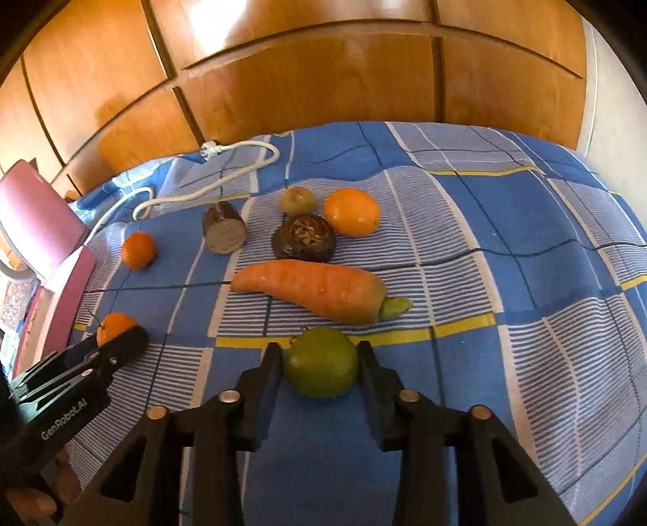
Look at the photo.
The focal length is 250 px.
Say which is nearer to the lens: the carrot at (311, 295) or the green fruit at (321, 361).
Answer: The green fruit.
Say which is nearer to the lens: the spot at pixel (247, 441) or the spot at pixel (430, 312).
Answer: The spot at pixel (247, 441).
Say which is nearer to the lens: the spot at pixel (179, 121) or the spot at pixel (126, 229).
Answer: The spot at pixel (126, 229).
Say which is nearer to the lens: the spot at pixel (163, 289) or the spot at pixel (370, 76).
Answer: The spot at pixel (163, 289).
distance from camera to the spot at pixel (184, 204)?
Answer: 23.6cm.
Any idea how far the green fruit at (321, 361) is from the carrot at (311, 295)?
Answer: 3.7cm.
